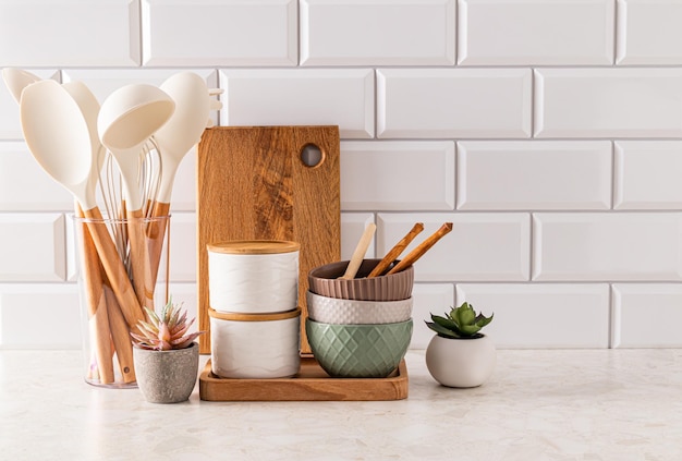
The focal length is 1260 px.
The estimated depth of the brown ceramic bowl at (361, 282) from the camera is 145 centimetres.
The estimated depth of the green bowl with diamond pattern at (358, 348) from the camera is 146 centimetres.
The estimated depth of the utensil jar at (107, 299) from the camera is 151 centimetres.
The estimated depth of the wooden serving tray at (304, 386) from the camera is 146 centimetres.
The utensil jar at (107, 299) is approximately 11 centimetres in width.
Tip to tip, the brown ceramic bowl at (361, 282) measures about 12 centimetres.
